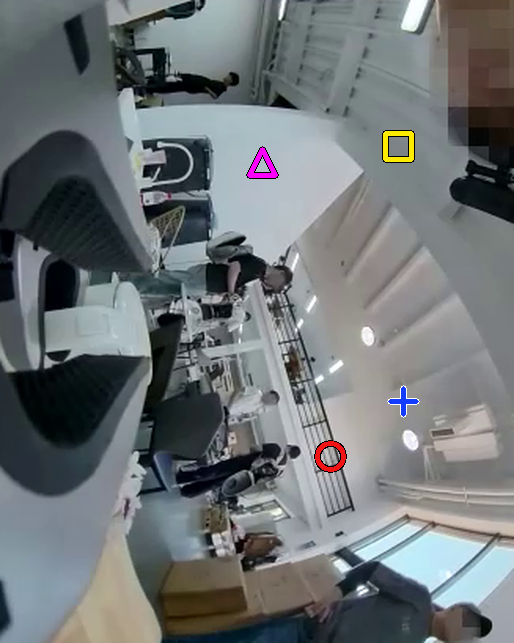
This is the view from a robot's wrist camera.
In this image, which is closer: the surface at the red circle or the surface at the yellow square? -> the surface at the yellow square
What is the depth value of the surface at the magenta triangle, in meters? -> about 2.52 m
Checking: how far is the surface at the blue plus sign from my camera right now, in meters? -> about 5.85 m
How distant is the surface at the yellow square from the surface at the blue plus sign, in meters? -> about 6.38 m
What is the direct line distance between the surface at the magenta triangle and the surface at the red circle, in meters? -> about 6.51 m
